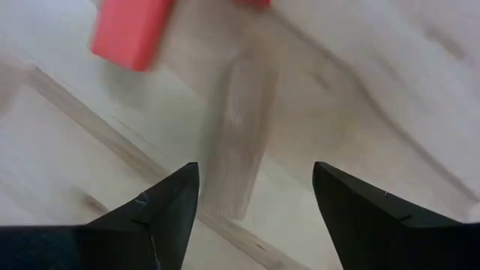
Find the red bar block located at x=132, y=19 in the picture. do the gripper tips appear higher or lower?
lower
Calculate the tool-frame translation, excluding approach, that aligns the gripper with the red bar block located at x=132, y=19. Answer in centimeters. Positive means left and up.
+5.6, +6.5
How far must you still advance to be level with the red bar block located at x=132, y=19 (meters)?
0.017
